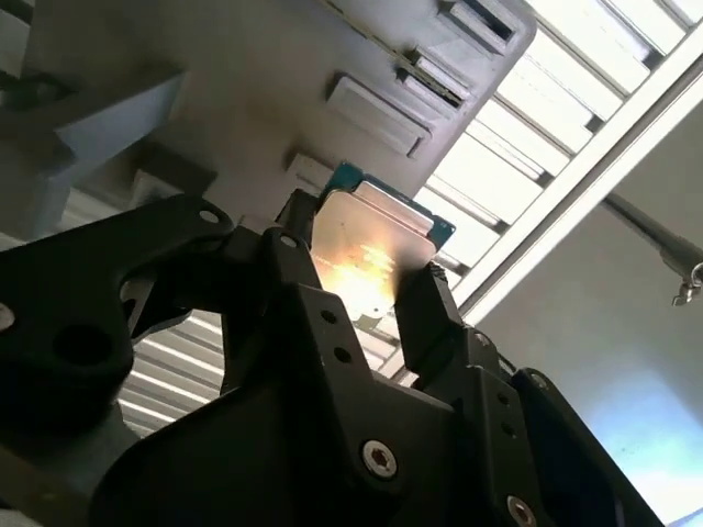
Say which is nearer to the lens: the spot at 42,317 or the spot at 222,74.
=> The spot at 42,317
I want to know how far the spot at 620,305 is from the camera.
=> 1351 mm
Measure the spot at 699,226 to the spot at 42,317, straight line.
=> 1555 mm
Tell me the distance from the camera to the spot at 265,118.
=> 240 mm
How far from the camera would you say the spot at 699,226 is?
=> 1219 mm
